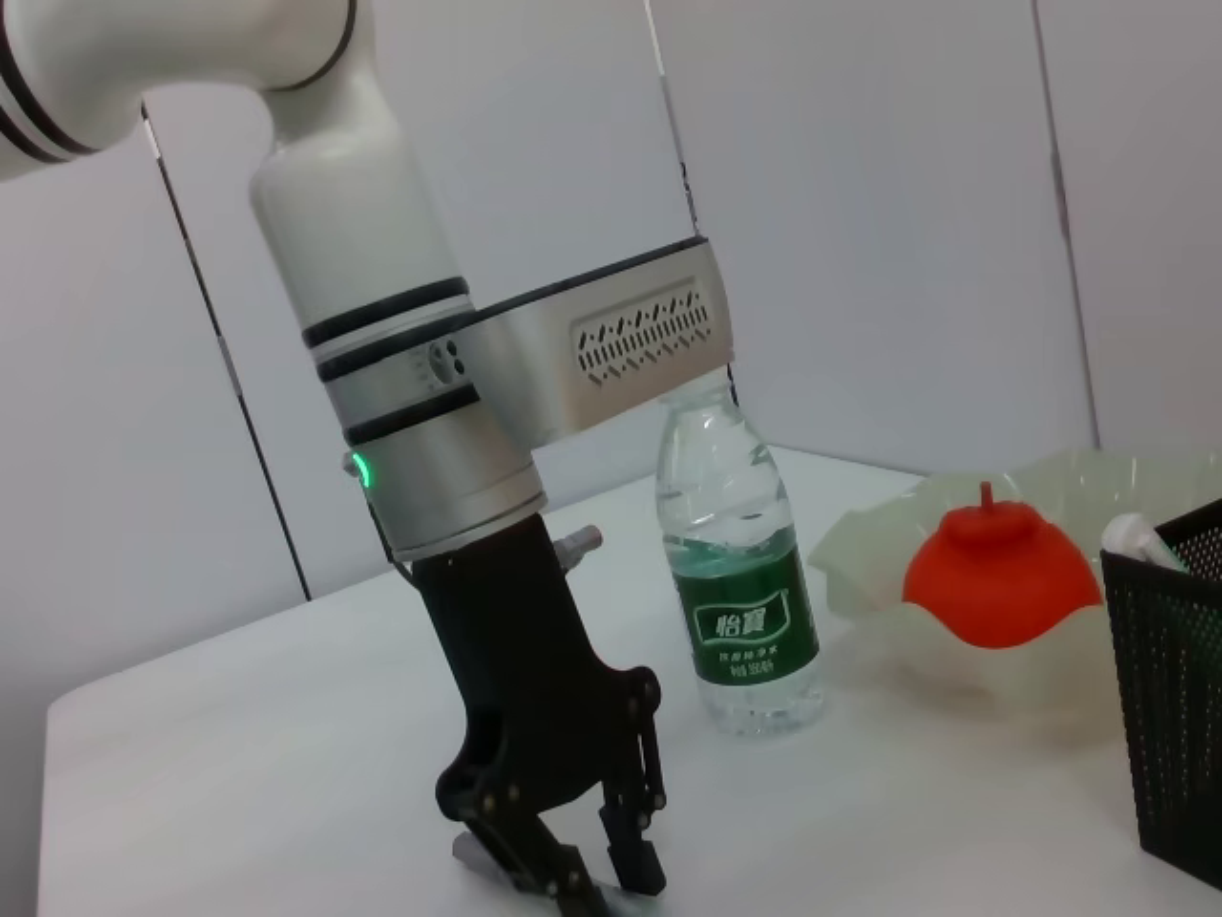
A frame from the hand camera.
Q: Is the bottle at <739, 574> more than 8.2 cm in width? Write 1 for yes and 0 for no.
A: 0
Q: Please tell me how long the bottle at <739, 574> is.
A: Roughly 157 mm.
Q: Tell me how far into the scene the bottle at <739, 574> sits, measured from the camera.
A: 499 mm or so.
